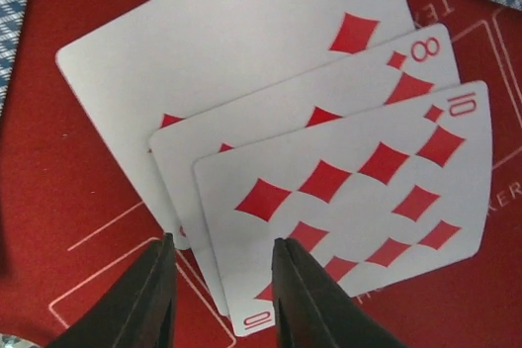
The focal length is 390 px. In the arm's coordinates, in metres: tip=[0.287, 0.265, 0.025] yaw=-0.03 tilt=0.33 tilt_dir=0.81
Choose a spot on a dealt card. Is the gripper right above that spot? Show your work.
Dealt card: at (411, 65)
Where the gripper would land: (216, 240)
Gap right in the picture ≈ 0.055 m
Gap up in the picture ≈ 0.046 m
Picture right, in the arm's axes = (cos(yaw), sin(yaw)) = (cos(-0.03), sin(-0.03)) = (1.000, -0.030)
Picture up, in the arm's axes = (-sin(yaw), cos(yaw)) = (0.030, 1.000)
Move = gap right × picture right + gap up × picture up = 0.055 × (1.000, -0.030) + 0.046 × (0.030, 1.000) = (0.056, 0.044) m
Goal = tip + move = (0.287, 0.265) + (0.056, 0.044) = (0.343, 0.309) m
Distance to move = √(0.056² + 0.044²) = 0.071 m
Lined up (within 0.02 m)? 0.071 ≥ 0.02, so no
